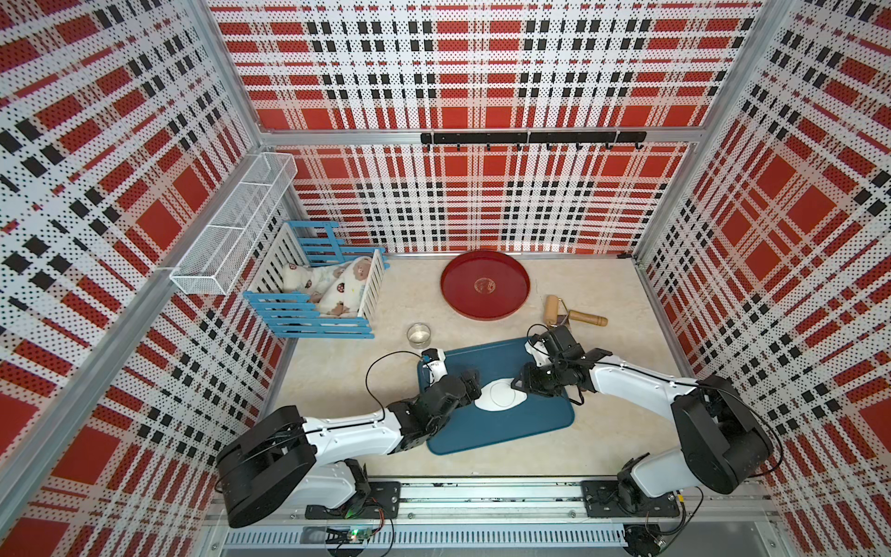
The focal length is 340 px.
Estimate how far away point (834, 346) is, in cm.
61.9
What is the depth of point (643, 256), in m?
1.241
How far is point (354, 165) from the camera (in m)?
1.007
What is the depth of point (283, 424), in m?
0.456
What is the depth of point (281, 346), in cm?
105.4
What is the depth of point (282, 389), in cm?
93.0
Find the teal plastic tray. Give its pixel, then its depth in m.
(422, 367), 0.947 m
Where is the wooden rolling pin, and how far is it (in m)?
(556, 314), 1.052 m
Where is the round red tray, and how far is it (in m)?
(490, 285), 1.143 m
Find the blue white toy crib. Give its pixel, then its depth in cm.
(302, 283), 105.9 cm
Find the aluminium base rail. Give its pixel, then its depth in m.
(615, 512), 0.731 m
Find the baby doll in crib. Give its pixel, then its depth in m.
(336, 289), 1.055 m
